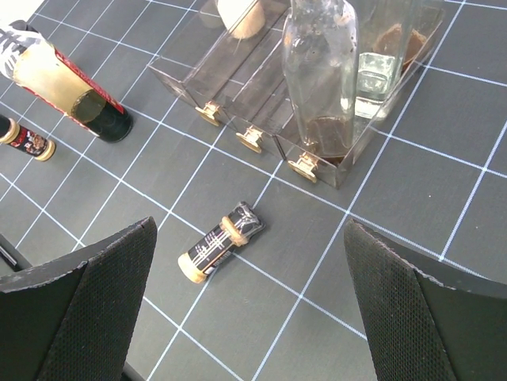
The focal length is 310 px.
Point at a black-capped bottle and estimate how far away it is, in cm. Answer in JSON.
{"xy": [32, 63], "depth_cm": 35.8}
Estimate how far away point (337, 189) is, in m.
0.37
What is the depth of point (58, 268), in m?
0.09
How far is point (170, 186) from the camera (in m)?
0.44
